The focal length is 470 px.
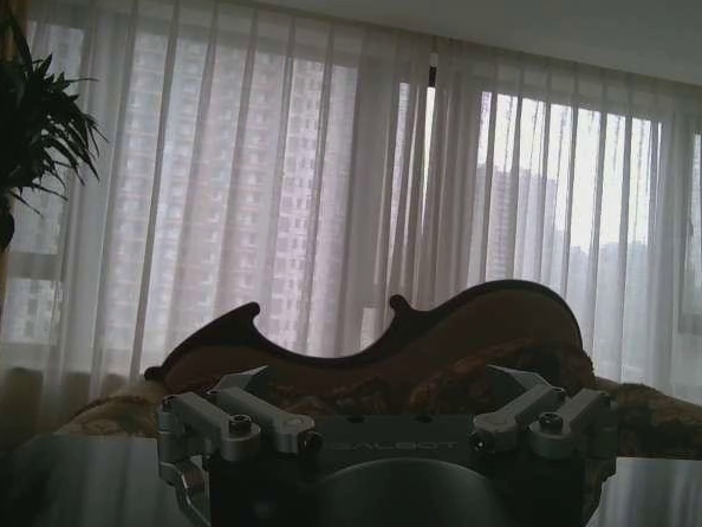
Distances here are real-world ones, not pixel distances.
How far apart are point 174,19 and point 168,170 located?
728 mm

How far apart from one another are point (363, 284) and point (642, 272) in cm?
160.5

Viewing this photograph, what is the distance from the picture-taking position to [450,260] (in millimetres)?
2408

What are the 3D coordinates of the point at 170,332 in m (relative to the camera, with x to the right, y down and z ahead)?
(-0.834, 0.320, 2.148)

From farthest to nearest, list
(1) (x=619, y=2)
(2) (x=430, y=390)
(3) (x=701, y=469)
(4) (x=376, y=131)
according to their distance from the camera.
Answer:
(4) (x=376, y=131)
(1) (x=619, y=2)
(2) (x=430, y=390)
(3) (x=701, y=469)

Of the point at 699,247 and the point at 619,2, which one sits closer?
the point at 619,2

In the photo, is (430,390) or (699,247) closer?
(430,390)

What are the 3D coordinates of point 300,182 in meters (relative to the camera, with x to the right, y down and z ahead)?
(-0.246, -0.396, 2.278)

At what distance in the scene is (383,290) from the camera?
232.1cm

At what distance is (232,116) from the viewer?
2.235 metres

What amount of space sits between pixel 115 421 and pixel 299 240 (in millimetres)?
1277

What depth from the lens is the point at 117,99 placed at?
7.073 feet

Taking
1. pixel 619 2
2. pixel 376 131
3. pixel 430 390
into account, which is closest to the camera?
pixel 430 390

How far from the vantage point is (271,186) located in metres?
2.253

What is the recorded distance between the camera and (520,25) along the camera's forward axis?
2.065 meters

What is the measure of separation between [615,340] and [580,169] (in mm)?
966

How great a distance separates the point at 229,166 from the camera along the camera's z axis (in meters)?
2.224

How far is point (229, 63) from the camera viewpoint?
2244 millimetres

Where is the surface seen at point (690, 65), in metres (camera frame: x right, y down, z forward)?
(1.646, -0.959, 2.228)

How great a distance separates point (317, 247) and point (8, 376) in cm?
148.9

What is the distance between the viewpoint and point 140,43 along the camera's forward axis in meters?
2.181

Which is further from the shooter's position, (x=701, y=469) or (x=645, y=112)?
(x=645, y=112)

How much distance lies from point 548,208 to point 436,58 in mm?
1006
